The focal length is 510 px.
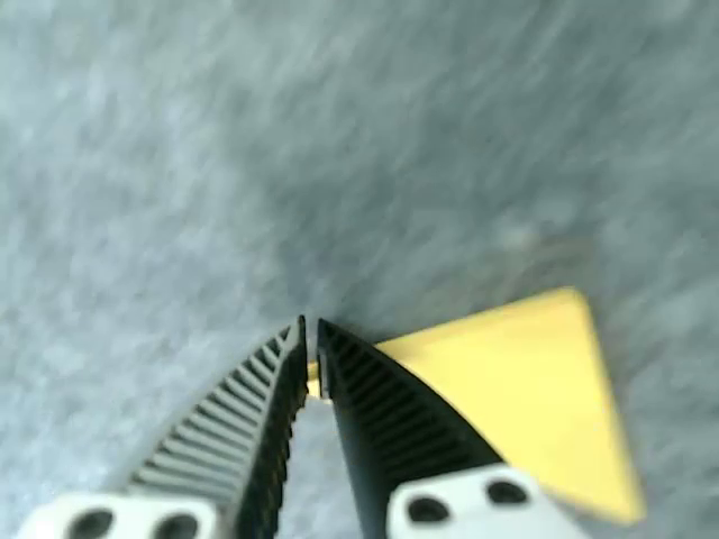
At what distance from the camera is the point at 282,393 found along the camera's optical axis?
0.335ft

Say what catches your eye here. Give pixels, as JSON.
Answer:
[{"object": "yellow triangle", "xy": [528, 382]}]

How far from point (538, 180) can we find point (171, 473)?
0.306ft

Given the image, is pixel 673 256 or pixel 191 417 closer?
pixel 191 417

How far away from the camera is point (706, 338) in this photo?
0.123 metres

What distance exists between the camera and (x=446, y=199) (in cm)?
11.4

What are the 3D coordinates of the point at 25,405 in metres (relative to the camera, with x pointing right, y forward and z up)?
(-0.095, 0.144, -0.038)

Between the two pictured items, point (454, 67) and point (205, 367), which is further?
point (205, 367)

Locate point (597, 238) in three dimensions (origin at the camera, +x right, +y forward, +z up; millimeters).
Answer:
(55, 117, 8)

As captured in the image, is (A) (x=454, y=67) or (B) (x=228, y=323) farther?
(B) (x=228, y=323)

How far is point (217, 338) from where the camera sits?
132 millimetres

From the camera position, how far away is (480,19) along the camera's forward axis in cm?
10.1

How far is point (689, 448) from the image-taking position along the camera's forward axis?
0.438ft

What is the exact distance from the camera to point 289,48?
0.105m

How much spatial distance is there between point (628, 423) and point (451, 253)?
2.63 inches

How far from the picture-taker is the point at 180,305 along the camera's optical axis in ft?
0.428
